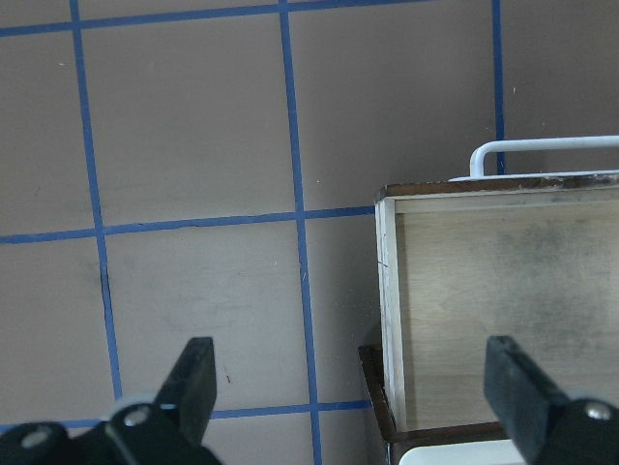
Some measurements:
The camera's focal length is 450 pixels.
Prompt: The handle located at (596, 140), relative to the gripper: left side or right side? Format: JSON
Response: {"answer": "right"}

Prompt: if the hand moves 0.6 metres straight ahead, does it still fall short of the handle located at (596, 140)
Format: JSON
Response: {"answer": false}

